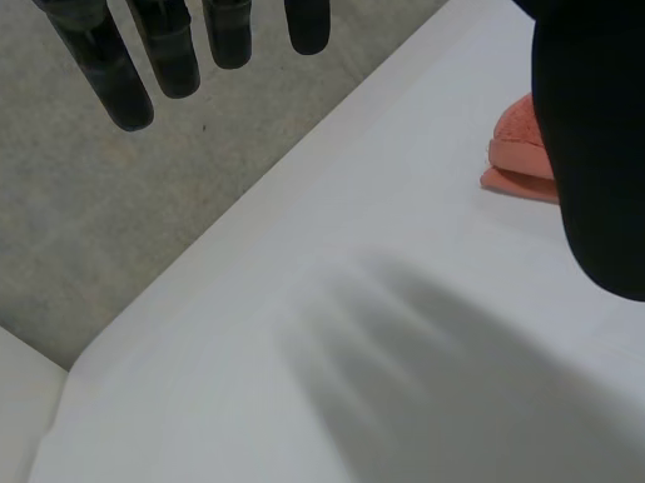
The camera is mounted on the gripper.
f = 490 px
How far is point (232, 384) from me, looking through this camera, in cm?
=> Around 32.6 cm.
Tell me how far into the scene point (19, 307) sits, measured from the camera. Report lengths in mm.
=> 625 mm from the camera.
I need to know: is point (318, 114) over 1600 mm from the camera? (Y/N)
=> N.
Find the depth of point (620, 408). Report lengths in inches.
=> Looks like 6.2 in.
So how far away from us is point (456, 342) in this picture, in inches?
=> It's roughly 8.7 in from the lens.
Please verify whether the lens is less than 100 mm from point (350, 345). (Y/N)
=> N.
